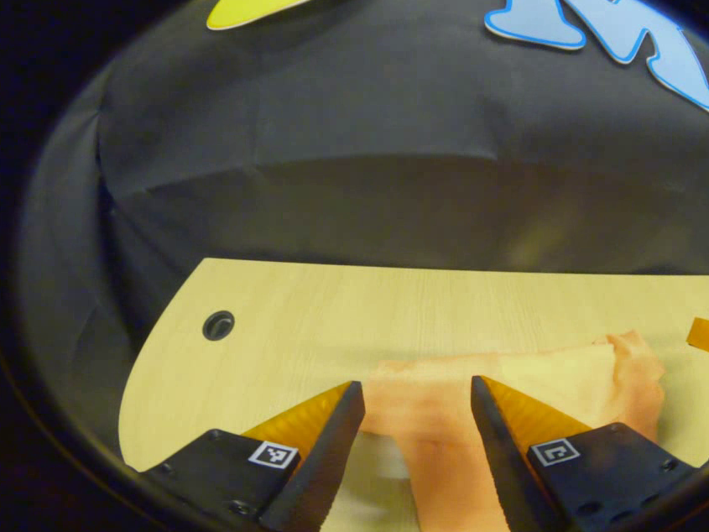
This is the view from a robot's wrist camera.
**Guess how far point 285,96 is from the lens. (Unit: cm)**
23.8

**Is point 331,96 set back farther from the camera than point 304,424? Answer yes or no.**
Yes.

**Camera-to-point 385,100 range, in cm?**
22.4

**Distance from camera: which is greater, point 565,425 or point 298,415?**
point 298,415

**If I'm looking through this camera, how far away is point 308,432, in cm?**
9.1

**Q: distance between point 385,100 and point 565,425, in cm?**
31.7

